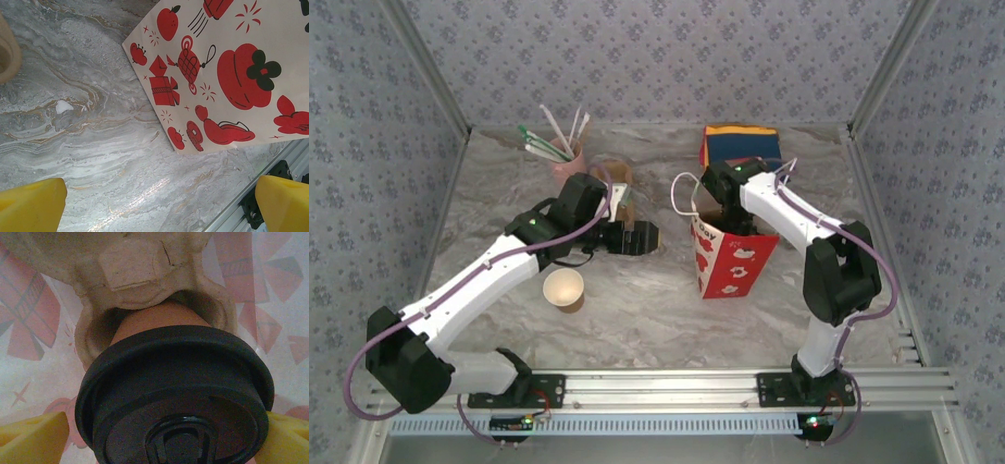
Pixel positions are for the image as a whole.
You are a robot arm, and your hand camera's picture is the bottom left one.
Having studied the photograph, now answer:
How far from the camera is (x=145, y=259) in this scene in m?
0.096

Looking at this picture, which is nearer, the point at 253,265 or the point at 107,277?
the point at 107,277

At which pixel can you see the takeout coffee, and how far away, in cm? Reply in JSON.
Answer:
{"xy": [173, 372], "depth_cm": 6.5}

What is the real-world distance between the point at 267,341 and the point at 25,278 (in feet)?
0.699

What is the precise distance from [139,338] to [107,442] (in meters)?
0.044

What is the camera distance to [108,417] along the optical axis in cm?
6.6

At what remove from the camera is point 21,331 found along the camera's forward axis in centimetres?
16.8

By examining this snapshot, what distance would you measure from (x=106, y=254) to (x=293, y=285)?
145mm

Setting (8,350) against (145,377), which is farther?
(8,350)

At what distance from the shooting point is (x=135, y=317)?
0.106 m

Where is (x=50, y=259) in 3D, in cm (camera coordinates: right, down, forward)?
(-5.6, -4.7, 9.9)

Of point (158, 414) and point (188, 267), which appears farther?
point (188, 267)

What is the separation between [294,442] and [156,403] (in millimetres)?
48

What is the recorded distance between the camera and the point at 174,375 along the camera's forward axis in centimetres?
6.4

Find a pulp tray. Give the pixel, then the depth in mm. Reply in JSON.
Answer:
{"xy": [135, 265], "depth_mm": 97}

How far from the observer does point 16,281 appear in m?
0.144

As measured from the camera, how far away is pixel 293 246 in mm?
133

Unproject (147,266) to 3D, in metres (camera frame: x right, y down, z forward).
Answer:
(-0.004, -0.042, 0.097)

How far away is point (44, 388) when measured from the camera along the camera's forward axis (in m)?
0.210
